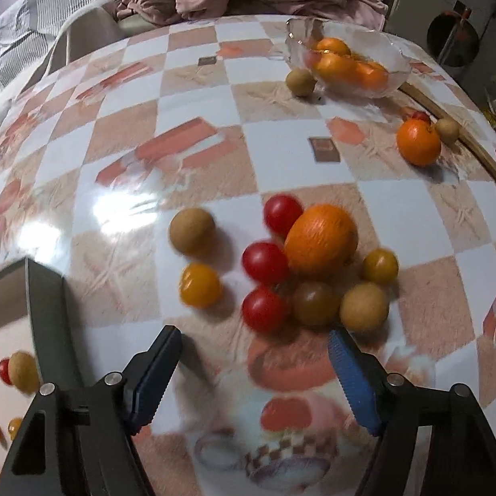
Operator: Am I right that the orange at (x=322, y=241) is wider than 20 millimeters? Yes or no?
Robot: yes
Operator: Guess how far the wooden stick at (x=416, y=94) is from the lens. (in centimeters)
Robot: 18 centimeters
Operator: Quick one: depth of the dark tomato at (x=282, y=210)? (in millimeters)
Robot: 121 millimeters
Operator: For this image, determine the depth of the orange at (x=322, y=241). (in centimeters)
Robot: 10 centimeters
